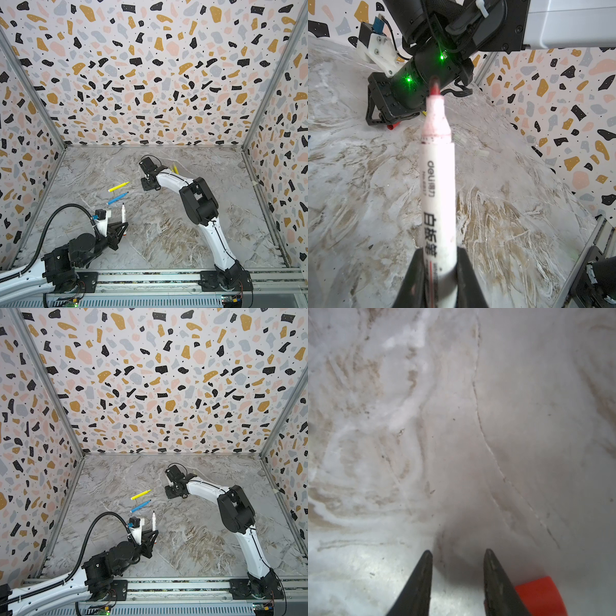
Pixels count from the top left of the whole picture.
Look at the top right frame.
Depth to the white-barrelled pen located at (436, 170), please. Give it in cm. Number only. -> 6.1
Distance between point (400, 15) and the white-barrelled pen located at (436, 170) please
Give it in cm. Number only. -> 22.0
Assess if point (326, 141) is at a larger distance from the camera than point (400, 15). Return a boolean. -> true
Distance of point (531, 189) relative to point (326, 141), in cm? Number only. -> 48.1
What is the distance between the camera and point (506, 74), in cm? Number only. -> 83.1
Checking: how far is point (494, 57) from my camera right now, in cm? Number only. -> 85.5
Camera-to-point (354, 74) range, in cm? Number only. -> 40.2
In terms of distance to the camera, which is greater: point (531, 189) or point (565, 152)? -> point (565, 152)
